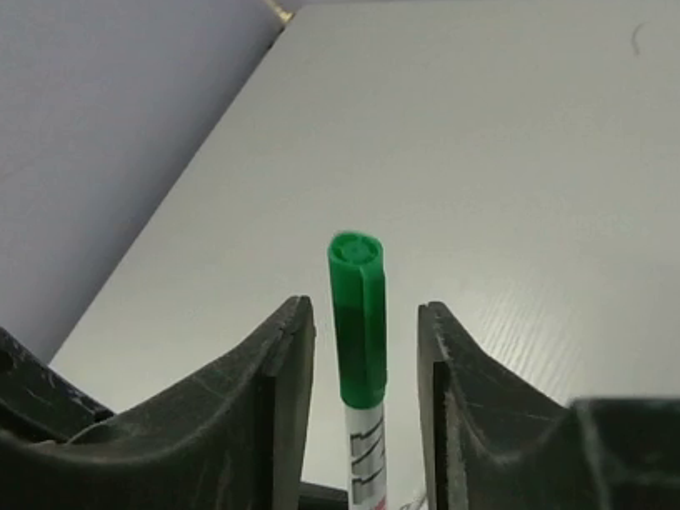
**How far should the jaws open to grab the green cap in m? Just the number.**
0.011

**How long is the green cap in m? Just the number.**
0.042

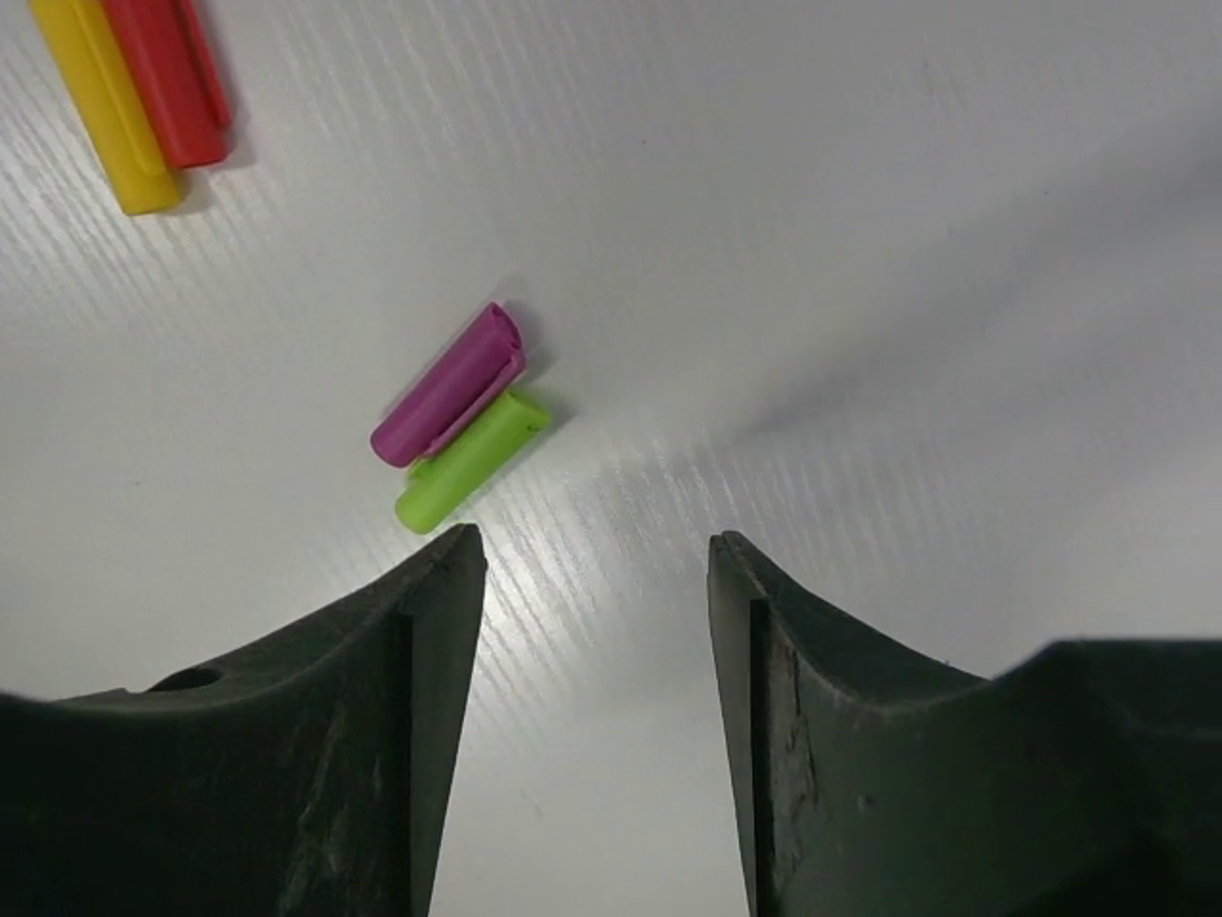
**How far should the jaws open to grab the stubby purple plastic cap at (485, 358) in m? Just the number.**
0.014

